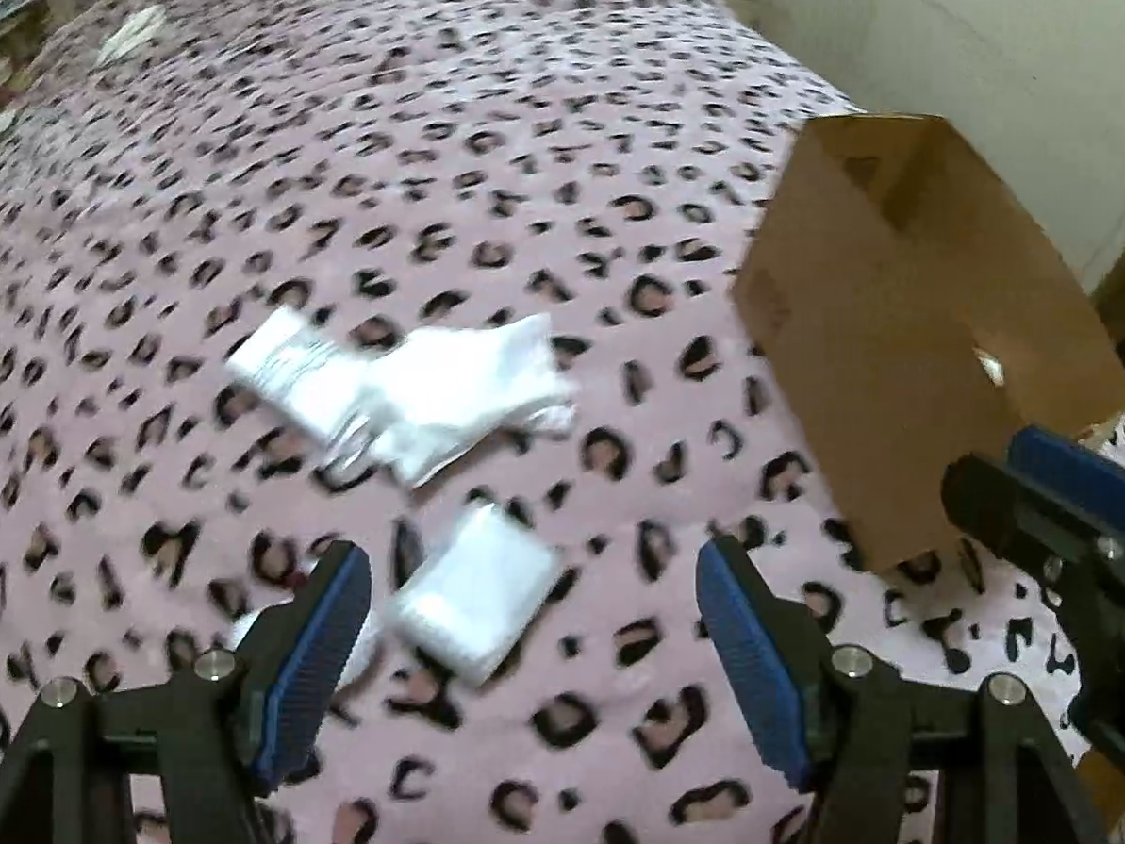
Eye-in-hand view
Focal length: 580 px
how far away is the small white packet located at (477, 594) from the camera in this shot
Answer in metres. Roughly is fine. That's 0.28 m.
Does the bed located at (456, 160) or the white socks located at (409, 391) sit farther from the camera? It's the bed.
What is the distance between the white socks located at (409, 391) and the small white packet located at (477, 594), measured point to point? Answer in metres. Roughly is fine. About 0.12 m, straight-line.
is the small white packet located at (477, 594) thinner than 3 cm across No
